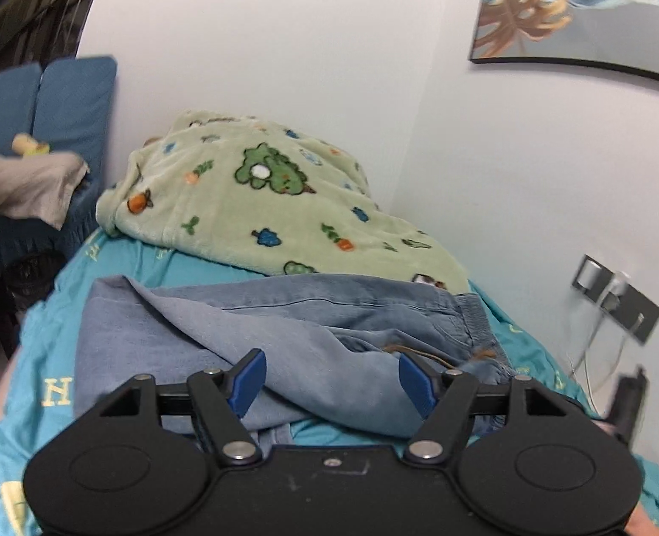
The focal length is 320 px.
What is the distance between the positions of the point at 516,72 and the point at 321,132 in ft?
2.464

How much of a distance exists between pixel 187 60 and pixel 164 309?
3.360 ft

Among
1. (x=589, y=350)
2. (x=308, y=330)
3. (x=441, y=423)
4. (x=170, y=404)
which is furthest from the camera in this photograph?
(x=589, y=350)

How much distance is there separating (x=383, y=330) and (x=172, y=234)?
1.399 ft

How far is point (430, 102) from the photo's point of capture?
1.127m

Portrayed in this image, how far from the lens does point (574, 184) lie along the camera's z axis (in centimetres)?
56.8

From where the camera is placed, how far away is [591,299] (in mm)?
514

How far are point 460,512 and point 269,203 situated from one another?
0.643 metres

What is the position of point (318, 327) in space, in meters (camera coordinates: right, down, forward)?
(-0.013, 0.068, 0.356)

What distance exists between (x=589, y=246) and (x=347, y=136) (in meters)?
0.957

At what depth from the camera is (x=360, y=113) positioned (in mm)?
1153

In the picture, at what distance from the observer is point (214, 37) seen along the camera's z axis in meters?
0.853

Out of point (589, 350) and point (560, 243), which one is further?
point (560, 243)

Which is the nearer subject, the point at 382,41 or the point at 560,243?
the point at 560,243

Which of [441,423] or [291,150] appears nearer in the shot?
[441,423]

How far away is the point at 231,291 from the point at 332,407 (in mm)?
232

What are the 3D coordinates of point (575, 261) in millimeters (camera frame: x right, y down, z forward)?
(568, -22, 567)

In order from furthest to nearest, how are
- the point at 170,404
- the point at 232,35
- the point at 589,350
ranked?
the point at 232,35, the point at 589,350, the point at 170,404

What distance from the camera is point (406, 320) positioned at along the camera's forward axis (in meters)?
0.501

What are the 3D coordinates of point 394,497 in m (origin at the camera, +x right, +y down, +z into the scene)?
(0.011, 0.041, 0.044)

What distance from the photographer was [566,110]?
1.845 ft

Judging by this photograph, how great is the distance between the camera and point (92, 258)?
47.5cm

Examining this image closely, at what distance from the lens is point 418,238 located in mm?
814
